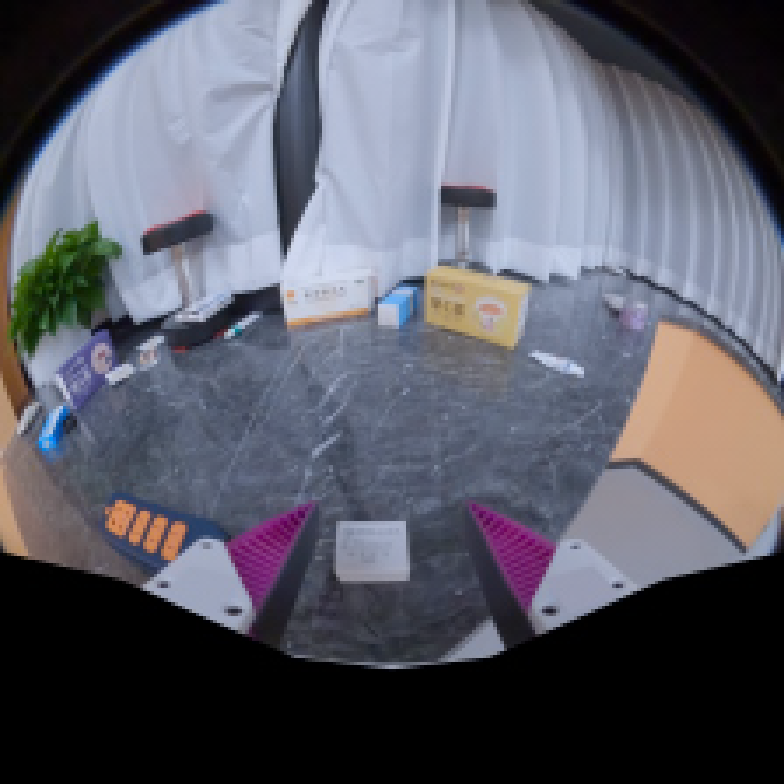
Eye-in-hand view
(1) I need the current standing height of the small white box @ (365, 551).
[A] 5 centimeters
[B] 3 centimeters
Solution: B
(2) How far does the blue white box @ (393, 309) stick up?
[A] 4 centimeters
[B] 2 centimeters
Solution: A
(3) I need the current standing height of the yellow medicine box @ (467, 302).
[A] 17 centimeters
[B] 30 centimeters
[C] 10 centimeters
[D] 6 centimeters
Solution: C
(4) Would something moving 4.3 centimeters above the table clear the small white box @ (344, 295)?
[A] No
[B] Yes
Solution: A
